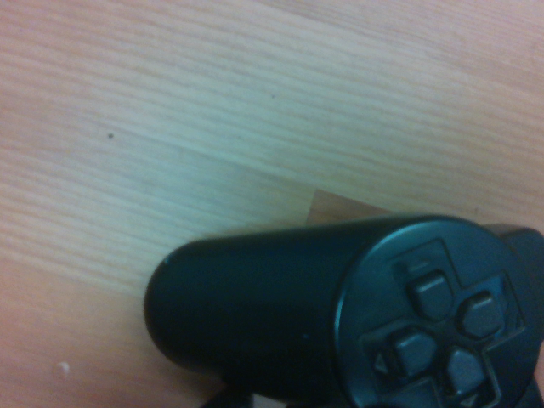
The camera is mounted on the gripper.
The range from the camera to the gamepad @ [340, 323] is 3.8 inches.
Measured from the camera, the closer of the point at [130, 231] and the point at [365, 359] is the point at [365, 359].
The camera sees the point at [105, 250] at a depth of 5.9 inches.
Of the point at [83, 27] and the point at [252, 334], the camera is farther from the point at [83, 27].
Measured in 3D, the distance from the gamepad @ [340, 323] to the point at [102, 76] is 4.0 inches.
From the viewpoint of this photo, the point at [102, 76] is 5.9 inches away.
